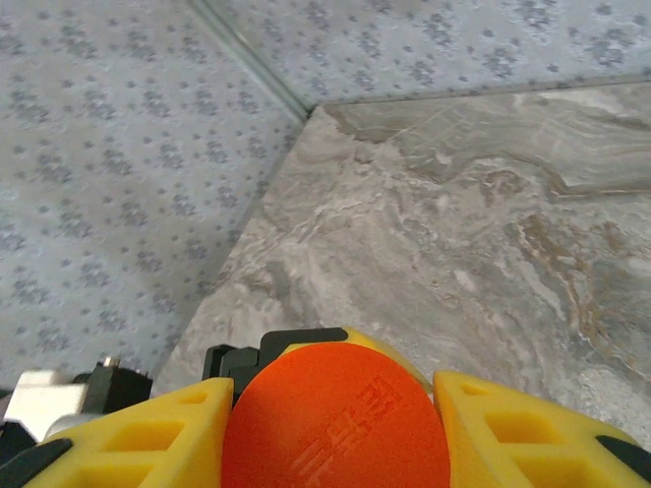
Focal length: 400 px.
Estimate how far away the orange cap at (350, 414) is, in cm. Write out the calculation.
Physical span ≈ 4.3 cm
Opposite edges: (231, 414), (437, 414)
Span in pixels = 437 − 231 = 206 px
Depth = focal length × physical span ÷ span in pixels = 400 × 4.3 ÷ 206 = 8.3 cm
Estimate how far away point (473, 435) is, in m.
0.065
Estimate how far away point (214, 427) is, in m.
0.075
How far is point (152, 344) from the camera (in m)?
0.730
